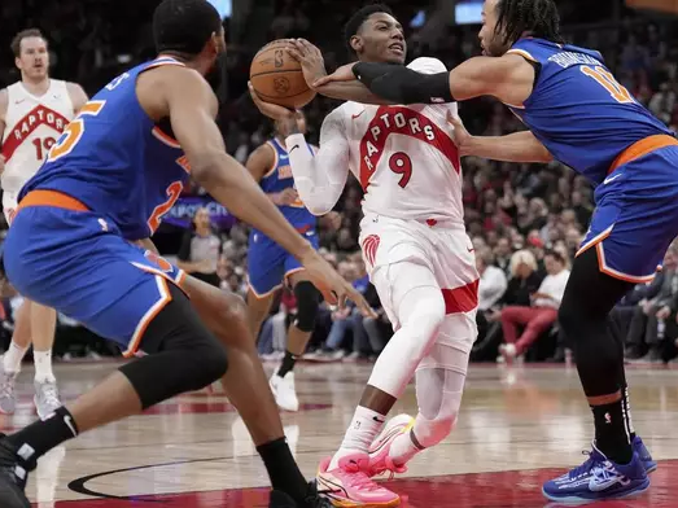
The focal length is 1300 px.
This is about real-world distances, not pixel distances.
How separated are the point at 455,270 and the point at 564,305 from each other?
1.89 feet

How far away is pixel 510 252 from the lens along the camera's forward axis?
56.8ft

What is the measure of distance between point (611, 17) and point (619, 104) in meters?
22.9

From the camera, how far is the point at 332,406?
9361mm

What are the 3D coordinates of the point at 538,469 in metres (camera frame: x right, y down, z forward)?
(0.86, 0.93, 5.59)

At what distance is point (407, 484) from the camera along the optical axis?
5250mm

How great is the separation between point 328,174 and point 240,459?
148 centimetres

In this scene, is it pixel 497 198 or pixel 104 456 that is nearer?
pixel 104 456

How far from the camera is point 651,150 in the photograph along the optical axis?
488 centimetres

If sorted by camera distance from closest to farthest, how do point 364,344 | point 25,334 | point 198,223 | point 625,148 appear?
point 625,148
point 25,334
point 198,223
point 364,344

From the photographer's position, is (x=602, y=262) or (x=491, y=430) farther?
(x=491, y=430)

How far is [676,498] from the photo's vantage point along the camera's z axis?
15.2ft

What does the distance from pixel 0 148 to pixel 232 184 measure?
5.30m

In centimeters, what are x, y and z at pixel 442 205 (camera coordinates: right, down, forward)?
(43, -20, 538)

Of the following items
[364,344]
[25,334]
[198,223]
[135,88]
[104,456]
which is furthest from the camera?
[364,344]

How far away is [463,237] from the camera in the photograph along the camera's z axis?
215 inches

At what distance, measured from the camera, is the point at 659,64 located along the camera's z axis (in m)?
23.6

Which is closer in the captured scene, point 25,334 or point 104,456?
point 104,456

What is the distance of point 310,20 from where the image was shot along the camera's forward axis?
30.3 m

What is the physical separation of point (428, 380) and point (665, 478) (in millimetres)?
1027

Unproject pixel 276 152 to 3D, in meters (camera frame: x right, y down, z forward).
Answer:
(-0.48, -0.78, 9.99)

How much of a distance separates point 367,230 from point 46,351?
370cm

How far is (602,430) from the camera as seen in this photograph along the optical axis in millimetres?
4973
